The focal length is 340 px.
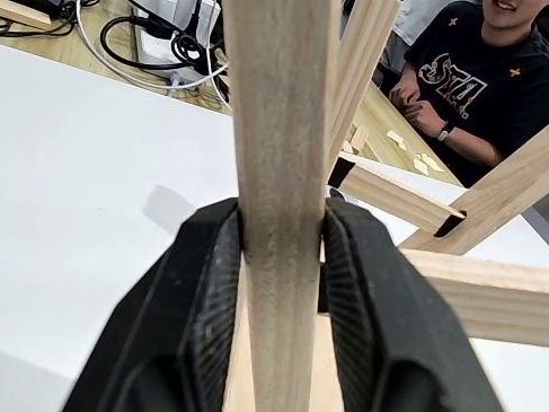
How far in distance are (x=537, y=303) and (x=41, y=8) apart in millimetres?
563

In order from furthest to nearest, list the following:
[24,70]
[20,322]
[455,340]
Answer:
1. [24,70]
2. [20,322]
3. [455,340]

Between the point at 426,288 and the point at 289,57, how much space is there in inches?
2.03

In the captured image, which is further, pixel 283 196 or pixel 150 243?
pixel 150 243

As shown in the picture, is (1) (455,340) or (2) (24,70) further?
(2) (24,70)

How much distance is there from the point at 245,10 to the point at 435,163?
2.928 feet

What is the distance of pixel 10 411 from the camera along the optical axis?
0.18 metres

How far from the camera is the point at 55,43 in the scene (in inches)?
16.14

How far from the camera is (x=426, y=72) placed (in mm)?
1076

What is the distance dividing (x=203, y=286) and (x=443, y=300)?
43mm

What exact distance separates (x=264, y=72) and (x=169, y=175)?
29.4 centimetres

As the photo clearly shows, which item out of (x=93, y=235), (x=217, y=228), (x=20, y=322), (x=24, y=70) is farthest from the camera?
(x=24, y=70)

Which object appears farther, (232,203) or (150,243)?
(150,243)

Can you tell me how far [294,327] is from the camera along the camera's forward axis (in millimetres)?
110

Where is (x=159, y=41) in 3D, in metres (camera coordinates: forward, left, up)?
(0.482, 0.161, 0.232)

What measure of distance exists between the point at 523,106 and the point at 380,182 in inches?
36.94

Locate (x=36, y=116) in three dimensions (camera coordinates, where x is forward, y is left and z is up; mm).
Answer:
(315, 215, 81)

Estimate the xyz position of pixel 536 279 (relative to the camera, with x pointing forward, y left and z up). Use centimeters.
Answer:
(11.0, -8.6, -2.4)

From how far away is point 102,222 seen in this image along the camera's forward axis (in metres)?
0.27

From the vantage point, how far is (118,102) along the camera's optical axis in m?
0.39

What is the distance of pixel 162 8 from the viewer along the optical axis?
0.48 m

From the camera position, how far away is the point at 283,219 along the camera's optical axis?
0.09m

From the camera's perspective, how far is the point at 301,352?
11.7cm
